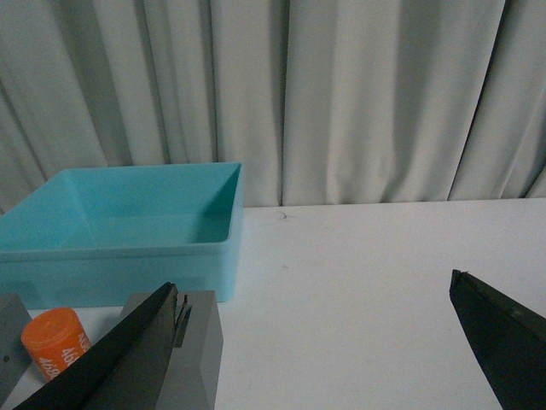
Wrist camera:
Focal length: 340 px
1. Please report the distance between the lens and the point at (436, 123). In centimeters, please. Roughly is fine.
About 55cm
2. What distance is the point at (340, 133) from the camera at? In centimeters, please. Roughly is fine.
About 57cm
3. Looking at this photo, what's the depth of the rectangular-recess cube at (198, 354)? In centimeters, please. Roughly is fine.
About 29cm
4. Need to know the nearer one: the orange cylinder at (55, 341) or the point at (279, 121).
The orange cylinder at (55, 341)
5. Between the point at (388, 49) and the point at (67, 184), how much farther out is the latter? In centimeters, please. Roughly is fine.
About 9cm
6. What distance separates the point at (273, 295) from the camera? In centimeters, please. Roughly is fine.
About 45cm
